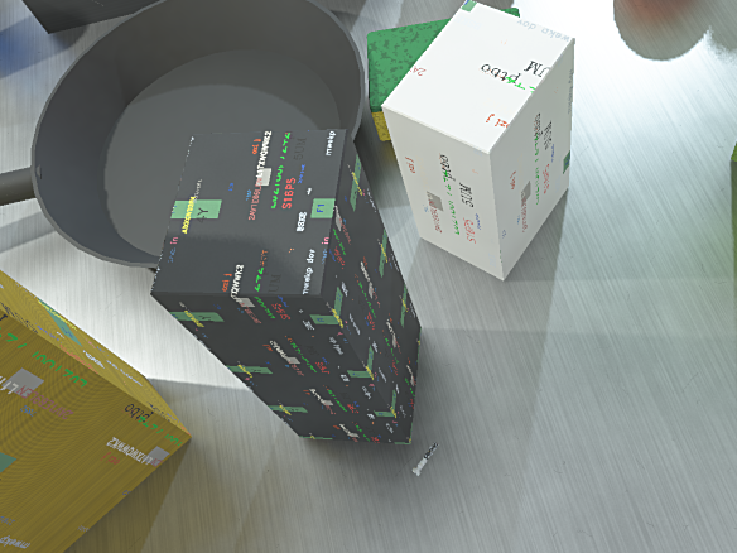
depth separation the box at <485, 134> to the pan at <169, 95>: 23.4 cm
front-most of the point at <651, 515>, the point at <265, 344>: The point at <265, 344>
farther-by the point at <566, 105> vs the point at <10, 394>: 7.4 cm
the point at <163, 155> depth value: 56.5 cm
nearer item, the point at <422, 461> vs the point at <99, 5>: The point at <422, 461>
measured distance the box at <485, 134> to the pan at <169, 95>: 32.1 cm
